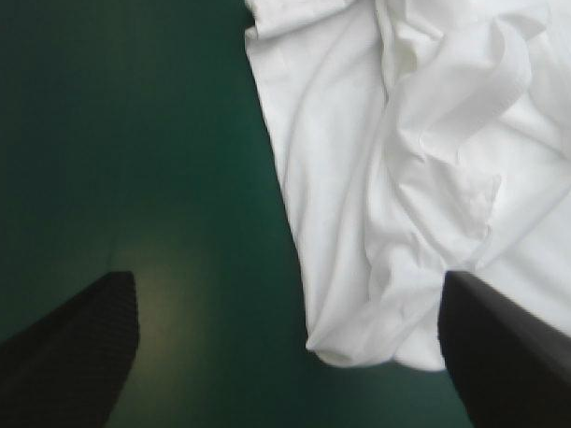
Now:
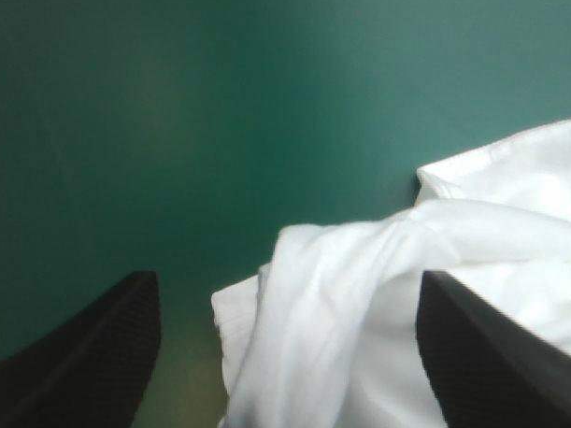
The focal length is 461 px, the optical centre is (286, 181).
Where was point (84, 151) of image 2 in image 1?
out of view
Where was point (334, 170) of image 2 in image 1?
out of view
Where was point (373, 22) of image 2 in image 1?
out of view
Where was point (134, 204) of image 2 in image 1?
out of view
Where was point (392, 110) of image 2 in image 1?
out of view
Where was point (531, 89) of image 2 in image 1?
out of view
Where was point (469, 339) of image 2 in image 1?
on the gripper
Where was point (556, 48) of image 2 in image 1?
out of view
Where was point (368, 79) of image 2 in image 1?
out of view
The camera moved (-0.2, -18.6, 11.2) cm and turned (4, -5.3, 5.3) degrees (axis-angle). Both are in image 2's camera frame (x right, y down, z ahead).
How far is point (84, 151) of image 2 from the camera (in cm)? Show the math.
Same point in image 1: out of view, so can't triangulate
Depth ~ 27.6 cm
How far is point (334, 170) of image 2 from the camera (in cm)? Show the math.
Same point in image 1: out of view, so can't triangulate
Depth ~ 24.2 cm
